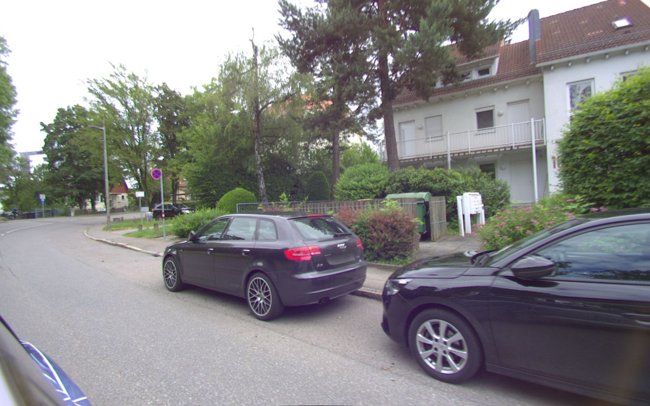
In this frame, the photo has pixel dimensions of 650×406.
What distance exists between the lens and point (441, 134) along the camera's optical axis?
18653mm

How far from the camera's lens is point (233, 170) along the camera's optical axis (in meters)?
20.5

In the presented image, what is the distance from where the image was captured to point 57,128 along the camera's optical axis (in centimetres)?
5092

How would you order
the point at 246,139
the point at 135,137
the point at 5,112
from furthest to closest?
the point at 135,137 → the point at 5,112 → the point at 246,139

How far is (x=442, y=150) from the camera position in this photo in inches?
729

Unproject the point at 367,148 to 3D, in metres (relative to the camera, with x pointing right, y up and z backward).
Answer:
(5.88, 6.36, -41.53)

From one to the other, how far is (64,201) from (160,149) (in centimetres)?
2702

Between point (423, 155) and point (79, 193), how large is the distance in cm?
5520

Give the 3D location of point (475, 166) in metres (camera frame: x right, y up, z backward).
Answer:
(6.61, 1.45, -14.40)

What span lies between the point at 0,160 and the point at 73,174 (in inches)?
997

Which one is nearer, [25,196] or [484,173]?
[484,173]

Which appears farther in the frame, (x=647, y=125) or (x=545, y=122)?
(x=545, y=122)

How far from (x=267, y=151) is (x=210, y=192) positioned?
18.8ft

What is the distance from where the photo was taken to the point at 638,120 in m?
5.12

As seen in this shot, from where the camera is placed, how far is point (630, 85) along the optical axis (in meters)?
5.63

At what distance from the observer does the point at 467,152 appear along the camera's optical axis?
55.3 feet

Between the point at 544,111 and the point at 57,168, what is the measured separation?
63545 mm

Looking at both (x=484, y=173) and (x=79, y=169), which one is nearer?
(x=484, y=173)

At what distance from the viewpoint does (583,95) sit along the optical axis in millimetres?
6173

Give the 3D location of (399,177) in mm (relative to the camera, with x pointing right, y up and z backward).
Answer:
(2954, 865, -12511)

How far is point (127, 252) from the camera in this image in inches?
445

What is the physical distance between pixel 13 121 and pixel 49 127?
84.4 feet

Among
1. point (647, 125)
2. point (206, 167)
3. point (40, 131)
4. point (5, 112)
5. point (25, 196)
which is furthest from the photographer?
point (25, 196)
